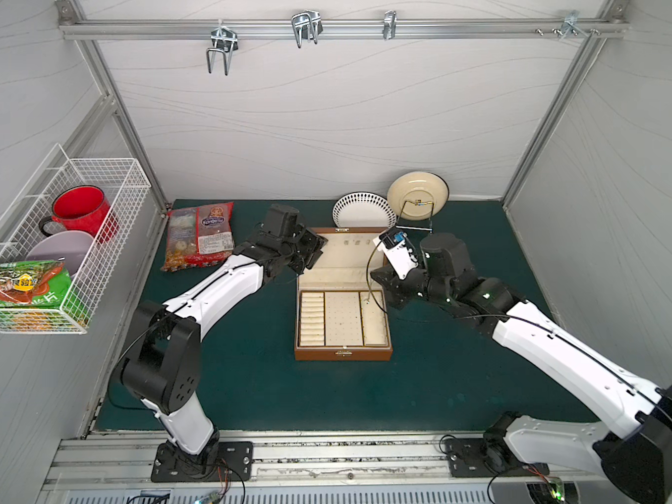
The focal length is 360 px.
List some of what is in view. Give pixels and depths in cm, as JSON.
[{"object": "white wire basket", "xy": [47, 266], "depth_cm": 55.8}, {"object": "wire plate stand", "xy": [397, 225], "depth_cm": 113.6}, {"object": "red mug", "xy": [81, 207], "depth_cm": 66.3}, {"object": "red snack bag", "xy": [202, 235], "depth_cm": 109.4}, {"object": "cream plate", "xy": [415, 196], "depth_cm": 105.5}, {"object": "green snack bag", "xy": [38, 294], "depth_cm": 54.5}]
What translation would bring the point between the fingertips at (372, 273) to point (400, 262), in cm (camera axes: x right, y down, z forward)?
3.8, -3.1, -9.9
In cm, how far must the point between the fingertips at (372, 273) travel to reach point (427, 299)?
14.6
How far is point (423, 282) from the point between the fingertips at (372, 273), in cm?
14.7
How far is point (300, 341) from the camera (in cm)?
85.9
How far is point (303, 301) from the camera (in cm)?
92.8
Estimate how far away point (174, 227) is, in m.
1.11
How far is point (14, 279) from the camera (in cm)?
54.3
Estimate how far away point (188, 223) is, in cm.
111.8
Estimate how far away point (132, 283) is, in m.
1.09
